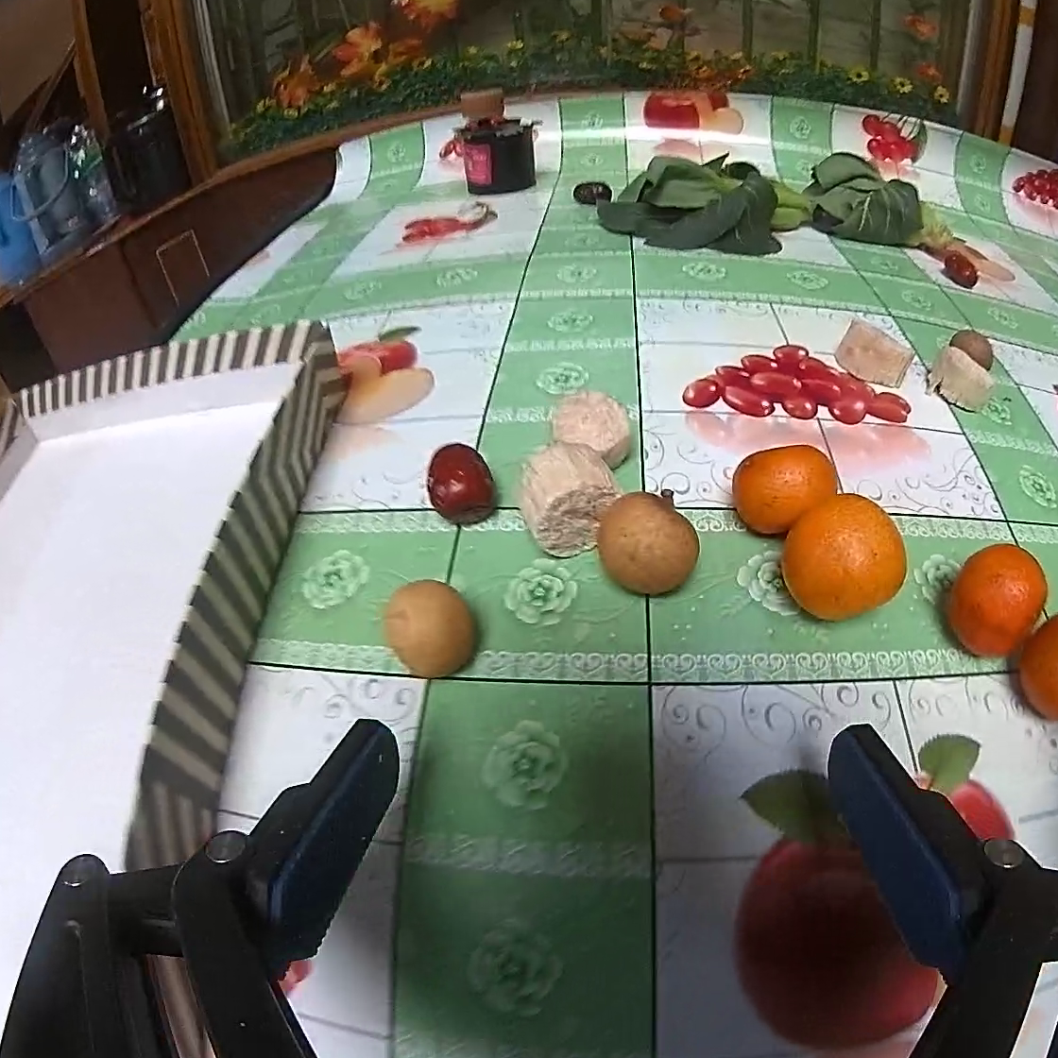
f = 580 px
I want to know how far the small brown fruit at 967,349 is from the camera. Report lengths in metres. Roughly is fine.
Roughly 0.22 m.
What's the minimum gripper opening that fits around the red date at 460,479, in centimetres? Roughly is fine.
Approximately 2 cm.
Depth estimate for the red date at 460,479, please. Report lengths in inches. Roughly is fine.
7 in, roughly.
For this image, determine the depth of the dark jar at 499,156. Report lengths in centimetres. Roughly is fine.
Somewhere near 36 cm.
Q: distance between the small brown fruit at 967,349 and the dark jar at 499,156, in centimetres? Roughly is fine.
Estimated: 36 cm.
